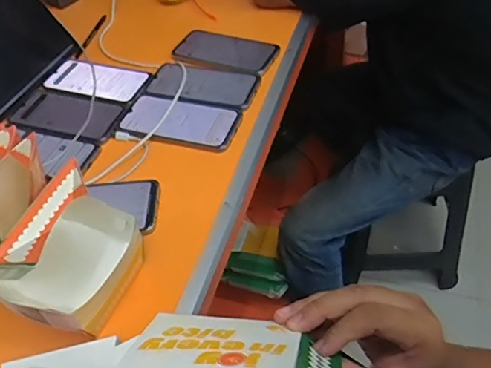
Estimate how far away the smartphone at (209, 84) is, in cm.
75.5
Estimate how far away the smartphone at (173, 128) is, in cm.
70.5
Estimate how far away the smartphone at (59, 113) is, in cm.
73.5
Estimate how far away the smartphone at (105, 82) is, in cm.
79.1
